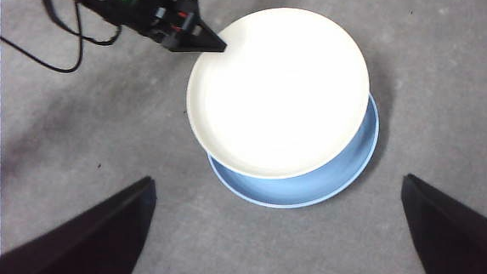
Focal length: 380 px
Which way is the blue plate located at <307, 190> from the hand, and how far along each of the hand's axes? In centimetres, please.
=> 3.0 centimetres right, 16.8 centimetres down and 23.8 centimetres forward.
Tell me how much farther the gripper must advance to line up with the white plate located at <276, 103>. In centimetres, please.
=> 29.4 centimetres.
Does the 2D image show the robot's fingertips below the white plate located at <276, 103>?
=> Yes.
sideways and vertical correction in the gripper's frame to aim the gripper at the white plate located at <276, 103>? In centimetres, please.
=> 0.3 centimetres left and 9.1 centimetres down.
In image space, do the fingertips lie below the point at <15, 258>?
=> No.
